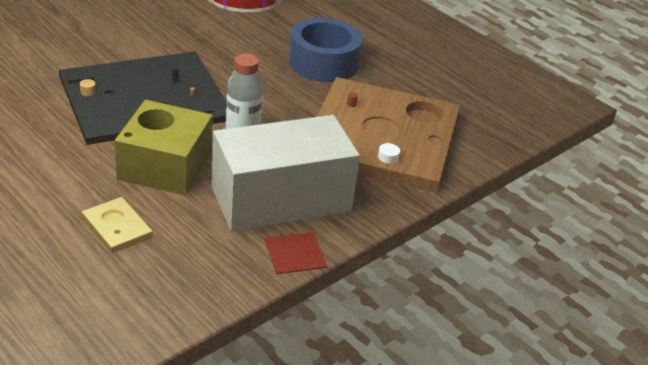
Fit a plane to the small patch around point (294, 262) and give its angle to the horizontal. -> About 0°.
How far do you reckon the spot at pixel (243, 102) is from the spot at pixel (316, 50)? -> About 8.1 in.
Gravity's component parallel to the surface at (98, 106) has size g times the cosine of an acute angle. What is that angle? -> About 90°.
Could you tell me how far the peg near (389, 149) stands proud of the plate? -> About 0.5 in.
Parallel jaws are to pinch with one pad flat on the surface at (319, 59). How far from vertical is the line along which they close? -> About 90°.
